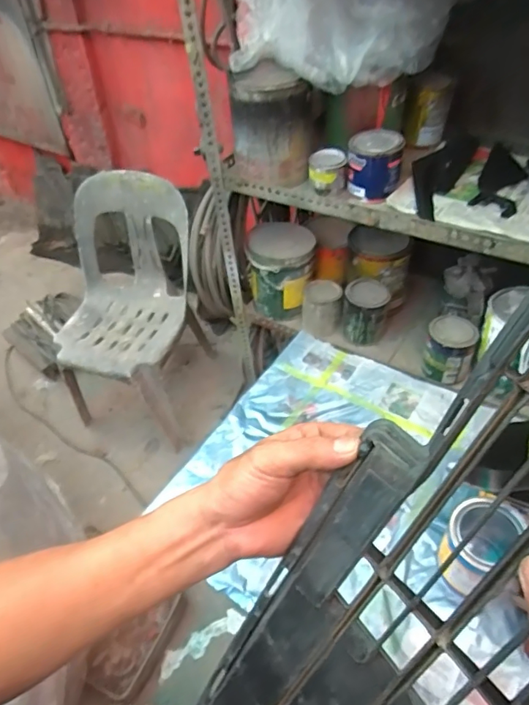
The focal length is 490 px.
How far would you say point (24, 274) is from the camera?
7.317ft

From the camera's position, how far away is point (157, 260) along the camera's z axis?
1.59 meters

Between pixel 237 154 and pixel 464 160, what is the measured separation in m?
0.46

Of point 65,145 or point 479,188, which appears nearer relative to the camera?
point 479,188

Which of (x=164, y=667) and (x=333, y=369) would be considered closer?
(x=333, y=369)

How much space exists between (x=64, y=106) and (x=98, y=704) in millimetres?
1911

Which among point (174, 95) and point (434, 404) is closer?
point (434, 404)

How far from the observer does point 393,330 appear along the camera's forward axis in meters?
1.25

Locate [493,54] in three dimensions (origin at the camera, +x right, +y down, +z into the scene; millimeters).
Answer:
(441, -572, 945)

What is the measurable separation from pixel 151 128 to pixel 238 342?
0.83 meters

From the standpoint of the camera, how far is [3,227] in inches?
100.83

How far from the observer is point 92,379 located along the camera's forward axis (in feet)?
5.87

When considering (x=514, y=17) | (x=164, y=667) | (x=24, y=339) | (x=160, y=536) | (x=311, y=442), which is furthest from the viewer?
(x=24, y=339)

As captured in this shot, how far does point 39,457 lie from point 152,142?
1.19m

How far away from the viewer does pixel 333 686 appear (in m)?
0.29

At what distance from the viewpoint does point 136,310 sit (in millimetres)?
1586

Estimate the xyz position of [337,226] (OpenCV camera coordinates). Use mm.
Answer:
(185, -318, 1243)

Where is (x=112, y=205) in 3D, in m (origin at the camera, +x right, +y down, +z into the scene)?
(-0.452, -0.436, 1.461)

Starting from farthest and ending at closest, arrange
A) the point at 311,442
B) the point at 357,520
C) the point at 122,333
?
the point at 122,333
the point at 311,442
the point at 357,520

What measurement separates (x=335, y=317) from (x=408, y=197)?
14.53 inches

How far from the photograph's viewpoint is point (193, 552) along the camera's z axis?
344 millimetres

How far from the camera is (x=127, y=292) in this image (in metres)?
1.60

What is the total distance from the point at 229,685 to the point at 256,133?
880 millimetres
